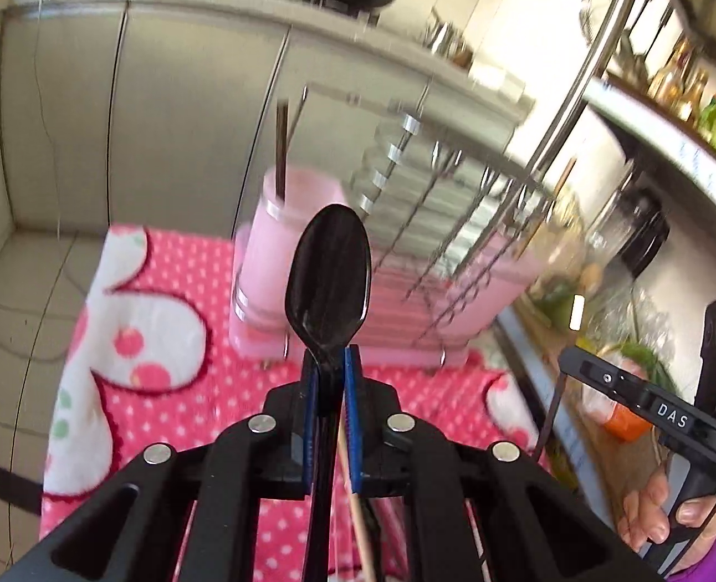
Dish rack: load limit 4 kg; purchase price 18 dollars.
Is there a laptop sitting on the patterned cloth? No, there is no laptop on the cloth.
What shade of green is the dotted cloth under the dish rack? The dotted cloth is pink, not green.
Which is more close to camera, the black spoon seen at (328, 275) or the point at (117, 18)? the black spoon seen at (328, 275)
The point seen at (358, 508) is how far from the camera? 0.233 m
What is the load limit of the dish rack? 4 kg
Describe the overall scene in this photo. A black gripper is in a kitchen, holding up a dark utensil in front of a dish rack with pink holders. The rack stands on a patterned cloth, with pale cabinets behind it and cluttered shelves on the right. A hand is visible near the right edge, next to another black device.
